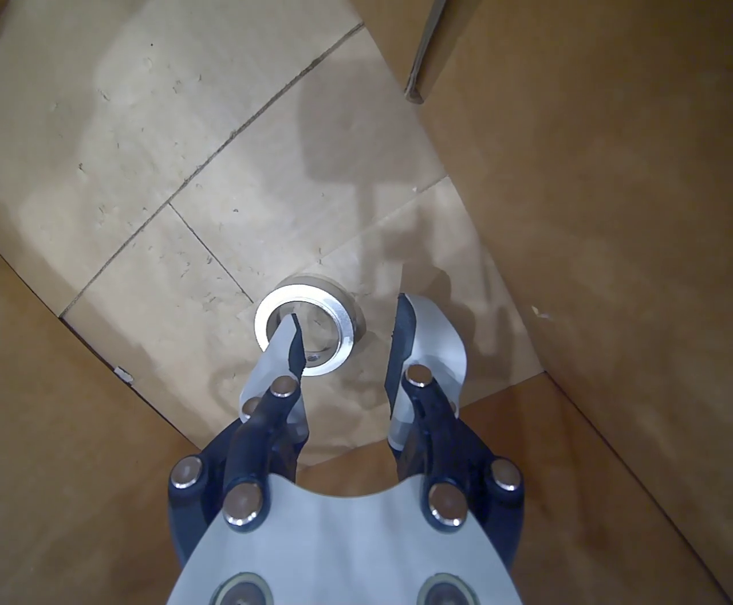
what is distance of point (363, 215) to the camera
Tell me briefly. The estimated depth of point (363, 215) from the camera is 12.7cm.
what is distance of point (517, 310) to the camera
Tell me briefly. The estimated depth of point (517, 310) from the camera is 13.5cm.
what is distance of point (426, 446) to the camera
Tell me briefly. The estimated depth of point (426, 446) from the camera is 6.8cm.
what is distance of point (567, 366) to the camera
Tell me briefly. The estimated depth of point (567, 366) from the camera is 10.8cm.
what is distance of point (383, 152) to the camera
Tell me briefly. The estimated depth of point (383, 152) from the camera is 11.6cm.
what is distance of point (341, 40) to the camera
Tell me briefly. The estimated depth of point (341, 40) from the camera is 10.1cm.
